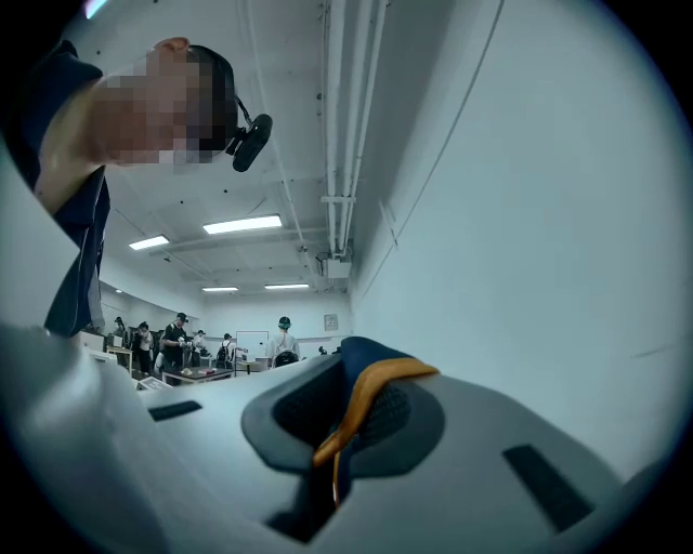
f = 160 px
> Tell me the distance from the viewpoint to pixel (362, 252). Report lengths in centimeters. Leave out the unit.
310.1
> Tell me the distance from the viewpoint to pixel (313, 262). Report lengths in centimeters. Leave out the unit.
433.1
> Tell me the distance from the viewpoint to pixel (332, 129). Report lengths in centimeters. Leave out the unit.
102.9
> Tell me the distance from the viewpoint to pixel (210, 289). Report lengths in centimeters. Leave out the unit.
430.8
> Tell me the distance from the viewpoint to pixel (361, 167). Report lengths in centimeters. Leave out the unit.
208.6
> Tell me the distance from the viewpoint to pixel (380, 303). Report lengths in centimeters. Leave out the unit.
216.8
